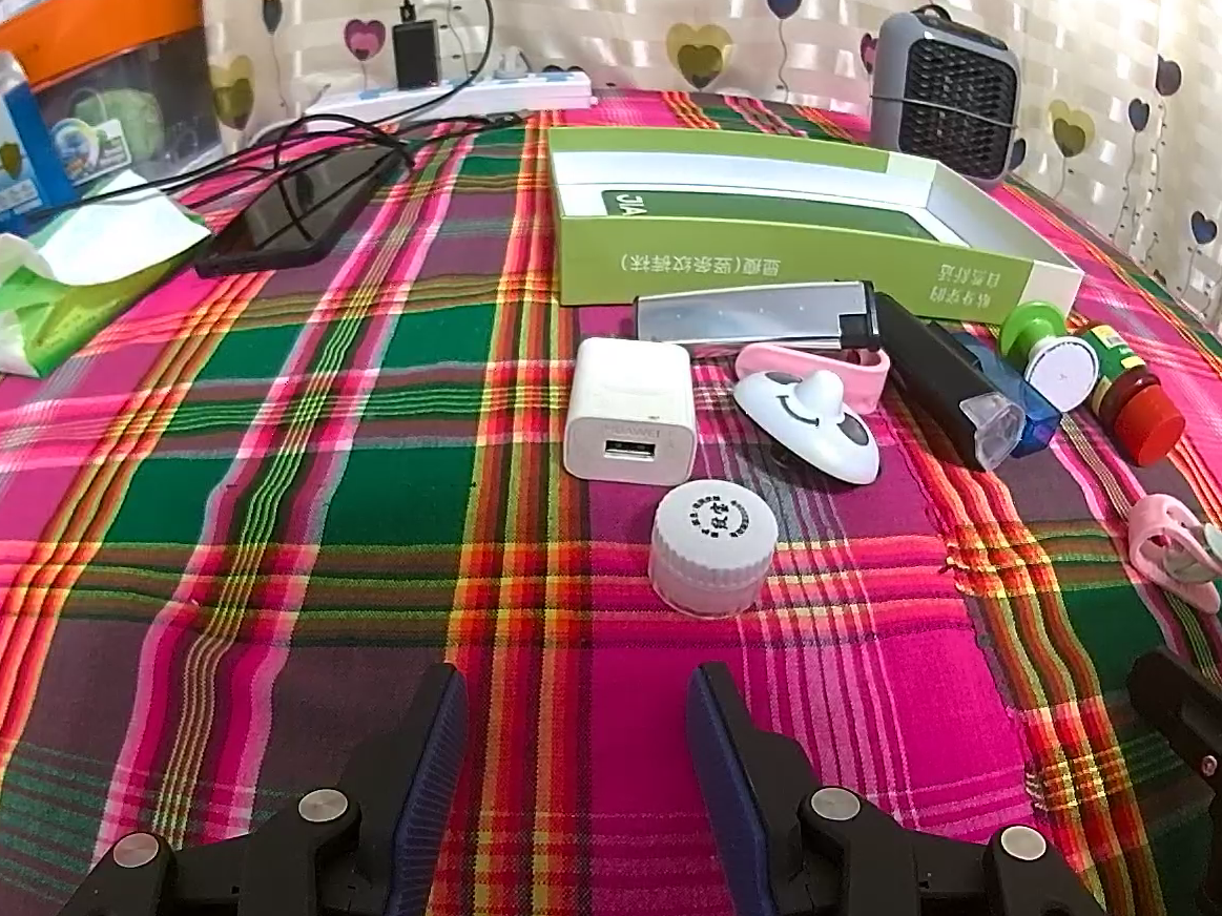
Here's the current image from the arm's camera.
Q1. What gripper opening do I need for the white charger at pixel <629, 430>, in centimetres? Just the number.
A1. 3.1

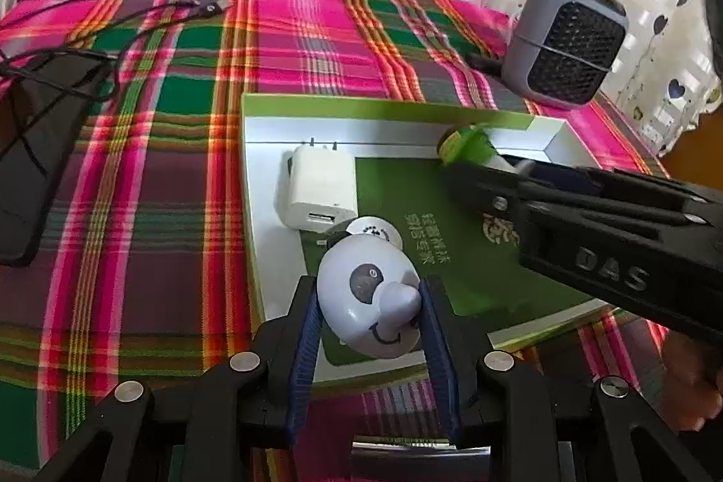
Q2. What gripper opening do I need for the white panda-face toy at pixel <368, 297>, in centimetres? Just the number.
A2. 2.9

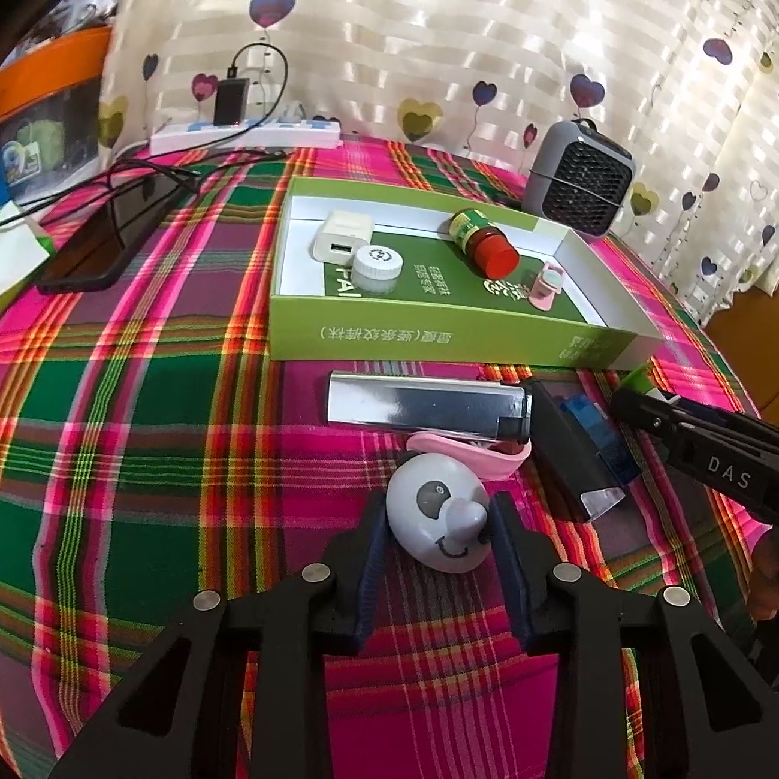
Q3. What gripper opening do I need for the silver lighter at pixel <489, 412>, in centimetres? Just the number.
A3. 1.9

